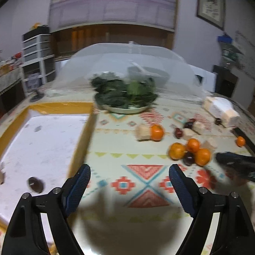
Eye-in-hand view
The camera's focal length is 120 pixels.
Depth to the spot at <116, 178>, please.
about 19.0 cm
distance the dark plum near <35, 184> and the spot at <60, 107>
about 22.2 cm
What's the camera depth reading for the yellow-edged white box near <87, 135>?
about 23.3 cm
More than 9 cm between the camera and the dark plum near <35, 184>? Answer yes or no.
yes
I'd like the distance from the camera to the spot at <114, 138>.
about 26.4 cm
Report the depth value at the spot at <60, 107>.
about 29.7 cm
